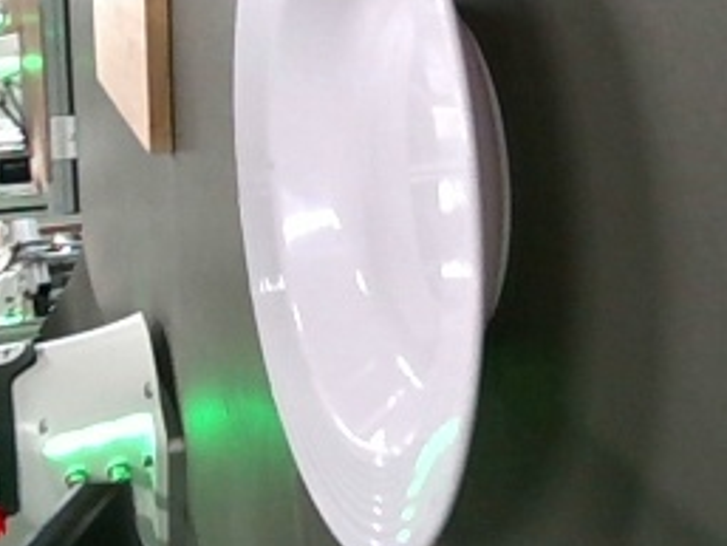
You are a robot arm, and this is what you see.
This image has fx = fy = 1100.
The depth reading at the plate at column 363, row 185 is 14.5 inches.
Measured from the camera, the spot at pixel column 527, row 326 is 11.1 inches away.
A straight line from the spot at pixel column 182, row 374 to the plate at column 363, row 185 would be 19.1 inches long.
